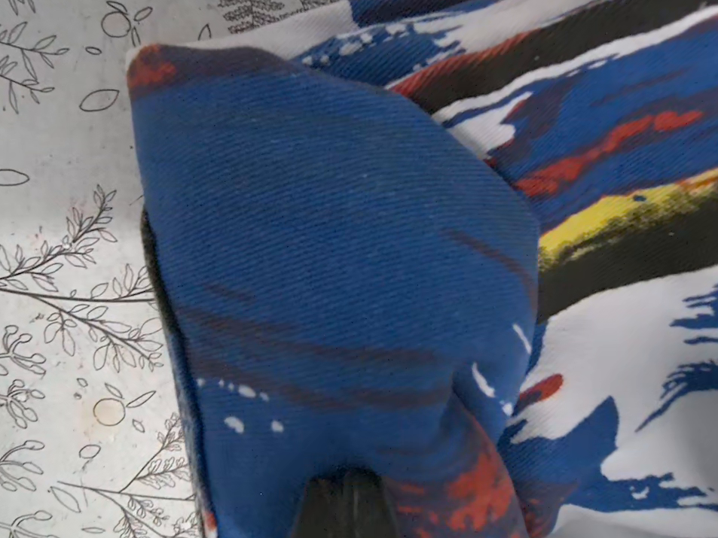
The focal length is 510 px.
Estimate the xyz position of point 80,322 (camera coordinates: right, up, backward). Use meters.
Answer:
(-0.080, -0.014, -0.144)

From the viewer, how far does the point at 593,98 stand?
0.359 feet

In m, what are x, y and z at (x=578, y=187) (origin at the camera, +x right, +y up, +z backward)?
(0.050, 0.018, -0.118)

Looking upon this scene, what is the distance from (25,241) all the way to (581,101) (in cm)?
14.4

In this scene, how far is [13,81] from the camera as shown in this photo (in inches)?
4.78

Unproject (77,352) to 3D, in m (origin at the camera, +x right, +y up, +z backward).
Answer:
(-0.082, -0.022, -0.147)

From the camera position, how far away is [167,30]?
0.406 feet

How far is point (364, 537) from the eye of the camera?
0.08 m

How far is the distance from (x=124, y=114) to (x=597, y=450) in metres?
0.16

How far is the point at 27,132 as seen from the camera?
12.6 cm

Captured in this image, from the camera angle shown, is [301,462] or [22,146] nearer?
[301,462]

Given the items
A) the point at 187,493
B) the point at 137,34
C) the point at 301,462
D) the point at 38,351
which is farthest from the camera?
the point at 187,493

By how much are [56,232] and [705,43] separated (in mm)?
164

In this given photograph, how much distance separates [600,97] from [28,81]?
138 mm

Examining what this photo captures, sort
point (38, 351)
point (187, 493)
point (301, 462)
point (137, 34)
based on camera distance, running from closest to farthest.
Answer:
point (301, 462), point (137, 34), point (38, 351), point (187, 493)

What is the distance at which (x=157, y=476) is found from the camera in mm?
164

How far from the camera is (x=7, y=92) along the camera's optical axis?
12.2 cm

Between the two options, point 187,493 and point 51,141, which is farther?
point 187,493

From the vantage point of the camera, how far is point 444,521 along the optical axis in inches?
3.70

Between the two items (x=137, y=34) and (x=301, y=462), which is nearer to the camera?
(x=301, y=462)

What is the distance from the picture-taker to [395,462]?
0.09m

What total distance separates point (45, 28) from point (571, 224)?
0.449 ft
